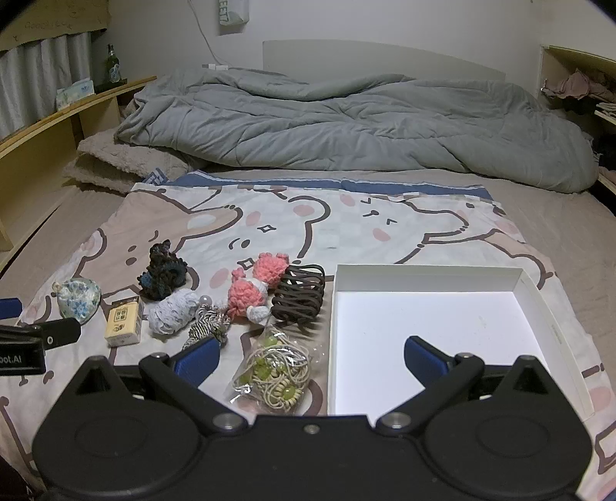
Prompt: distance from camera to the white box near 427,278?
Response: Close to 40.1 cm.

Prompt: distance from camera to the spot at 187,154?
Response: Close to 78.5 cm.

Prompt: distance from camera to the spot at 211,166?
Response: Close to 85.5 cm.

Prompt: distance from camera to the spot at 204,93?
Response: Close to 82.3 cm.

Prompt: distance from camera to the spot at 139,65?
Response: Close to 97.8 cm.

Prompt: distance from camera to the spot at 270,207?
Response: Close to 59.6 cm.

